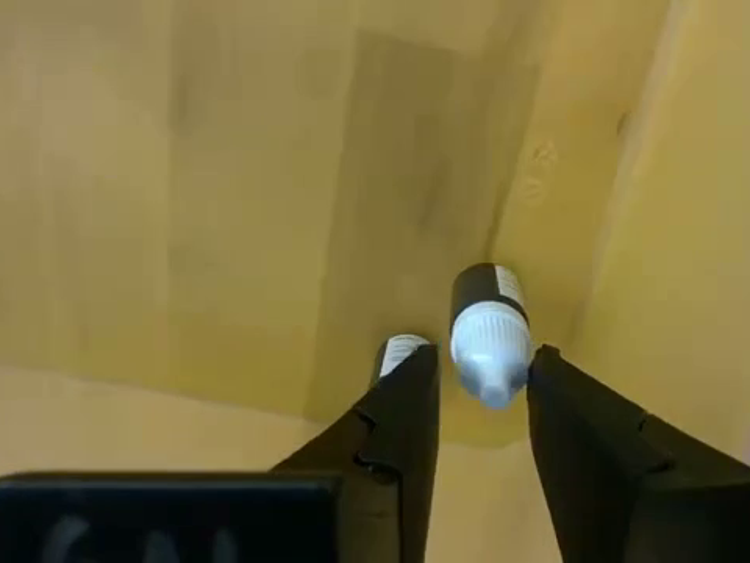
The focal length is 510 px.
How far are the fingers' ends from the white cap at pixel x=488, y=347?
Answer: 1.0 cm.
